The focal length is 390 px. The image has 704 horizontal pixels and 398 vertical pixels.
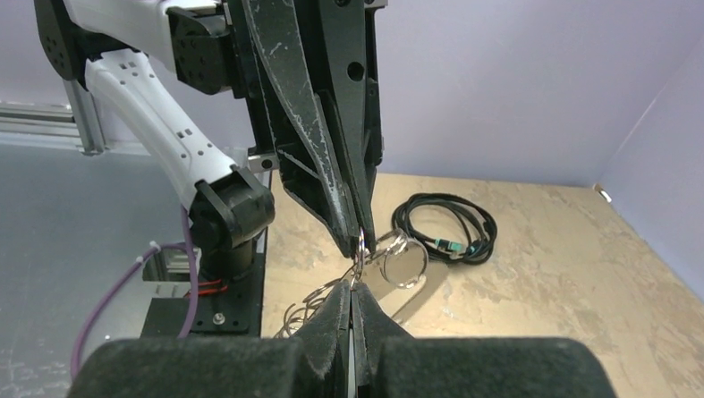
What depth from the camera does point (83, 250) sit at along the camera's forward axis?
0.51 m

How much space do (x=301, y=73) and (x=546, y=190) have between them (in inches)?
30.97

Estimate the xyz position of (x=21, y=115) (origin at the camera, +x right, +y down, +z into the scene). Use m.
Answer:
(-0.609, -0.153, 0.721)

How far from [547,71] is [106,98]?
69.9 cm

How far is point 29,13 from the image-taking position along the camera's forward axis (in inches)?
25.14

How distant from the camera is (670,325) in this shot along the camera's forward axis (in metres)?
0.57

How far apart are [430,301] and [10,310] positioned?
503 millimetres

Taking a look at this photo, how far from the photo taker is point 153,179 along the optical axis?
2.106 ft

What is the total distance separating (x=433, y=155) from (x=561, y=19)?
317 millimetres

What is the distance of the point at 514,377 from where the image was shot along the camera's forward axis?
0.03 meters

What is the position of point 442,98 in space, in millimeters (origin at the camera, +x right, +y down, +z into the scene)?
(167, -185, 720)

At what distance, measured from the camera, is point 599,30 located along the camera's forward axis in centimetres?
67.2

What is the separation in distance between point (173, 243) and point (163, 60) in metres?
0.28

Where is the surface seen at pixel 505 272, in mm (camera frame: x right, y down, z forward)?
(244, 116, 608)

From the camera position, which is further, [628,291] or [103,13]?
[628,291]

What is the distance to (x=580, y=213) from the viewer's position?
2.541ft

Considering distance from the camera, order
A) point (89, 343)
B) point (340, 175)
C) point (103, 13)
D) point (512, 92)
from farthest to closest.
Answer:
point (512, 92)
point (89, 343)
point (103, 13)
point (340, 175)

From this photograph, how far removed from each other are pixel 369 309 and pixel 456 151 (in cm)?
73.6

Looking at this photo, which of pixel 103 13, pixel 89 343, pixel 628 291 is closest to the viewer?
pixel 103 13

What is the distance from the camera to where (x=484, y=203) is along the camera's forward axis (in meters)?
0.75

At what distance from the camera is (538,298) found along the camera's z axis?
575mm

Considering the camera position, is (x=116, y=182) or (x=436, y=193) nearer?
(x=116, y=182)

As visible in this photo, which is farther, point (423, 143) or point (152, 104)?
point (423, 143)
